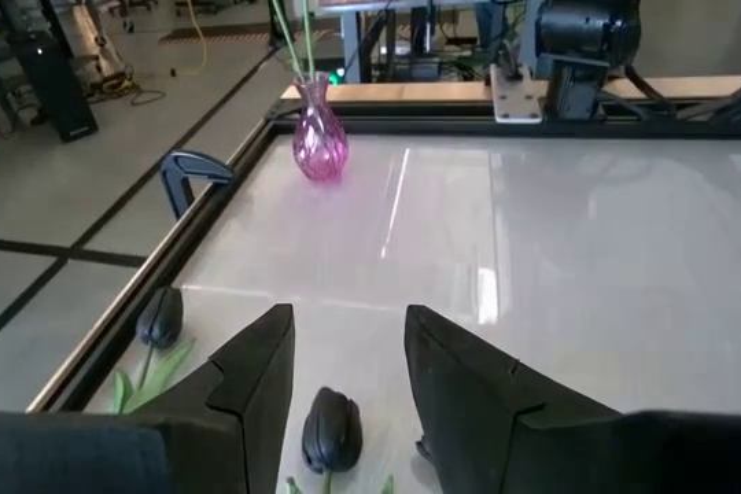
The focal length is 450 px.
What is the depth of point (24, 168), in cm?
268.9
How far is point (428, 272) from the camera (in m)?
0.37
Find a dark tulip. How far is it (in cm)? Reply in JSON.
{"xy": [332, 428], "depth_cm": 24.4}
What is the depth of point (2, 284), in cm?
182.7
